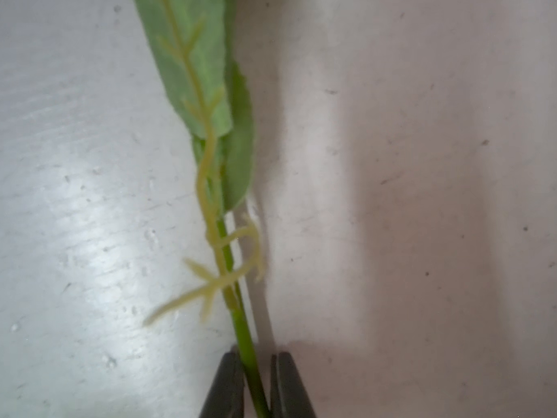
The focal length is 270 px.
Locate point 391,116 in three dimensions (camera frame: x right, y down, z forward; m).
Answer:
(0.038, -0.029, 0.095)

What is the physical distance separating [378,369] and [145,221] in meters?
0.102

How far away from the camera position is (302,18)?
8.6cm

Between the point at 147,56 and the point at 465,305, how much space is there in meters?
0.140

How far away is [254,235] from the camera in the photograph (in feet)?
0.305

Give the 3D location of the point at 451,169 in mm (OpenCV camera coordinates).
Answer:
(61, -13, 101)

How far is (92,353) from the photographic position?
0.291 feet

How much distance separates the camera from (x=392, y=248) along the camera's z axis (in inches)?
4.01

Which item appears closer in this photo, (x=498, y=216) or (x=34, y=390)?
(x=34, y=390)

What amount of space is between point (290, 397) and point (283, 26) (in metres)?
0.100

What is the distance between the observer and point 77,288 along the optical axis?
0.085 m

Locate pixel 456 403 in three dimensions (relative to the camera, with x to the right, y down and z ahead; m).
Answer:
(0.074, 0.075, 0.116)

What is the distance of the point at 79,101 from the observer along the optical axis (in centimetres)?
7.8

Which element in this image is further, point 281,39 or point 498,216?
point 498,216

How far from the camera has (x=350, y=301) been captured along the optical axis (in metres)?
0.102

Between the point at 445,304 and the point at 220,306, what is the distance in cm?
8.6

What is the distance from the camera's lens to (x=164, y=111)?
8.2 cm

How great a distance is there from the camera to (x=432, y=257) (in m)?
0.105

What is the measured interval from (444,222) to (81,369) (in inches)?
5.42

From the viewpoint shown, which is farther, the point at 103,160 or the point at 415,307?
the point at 415,307

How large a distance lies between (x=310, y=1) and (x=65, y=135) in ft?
0.275
